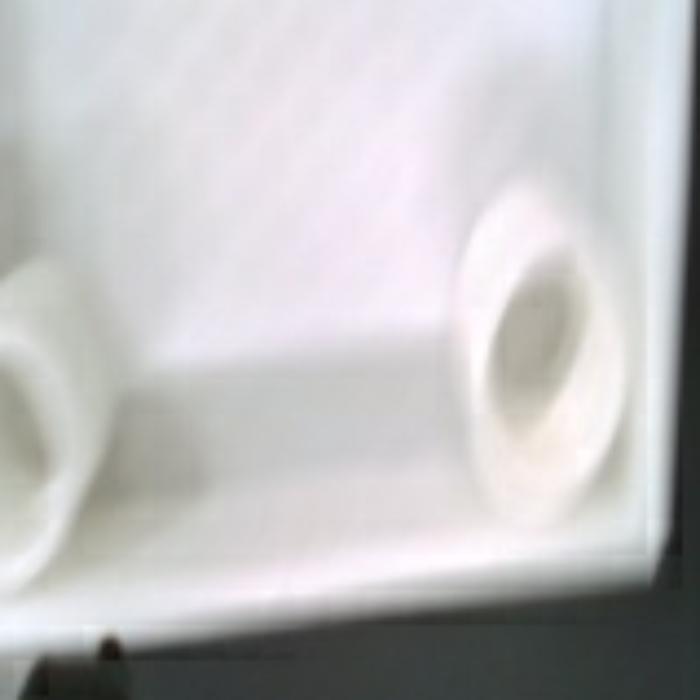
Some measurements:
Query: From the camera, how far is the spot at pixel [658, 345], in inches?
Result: Approximately 6.8 in.
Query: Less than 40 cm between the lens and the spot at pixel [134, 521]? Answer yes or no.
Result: Yes
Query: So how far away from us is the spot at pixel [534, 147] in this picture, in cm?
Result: The depth is 16.7 cm.
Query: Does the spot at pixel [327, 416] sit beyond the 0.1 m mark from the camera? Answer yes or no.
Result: Yes
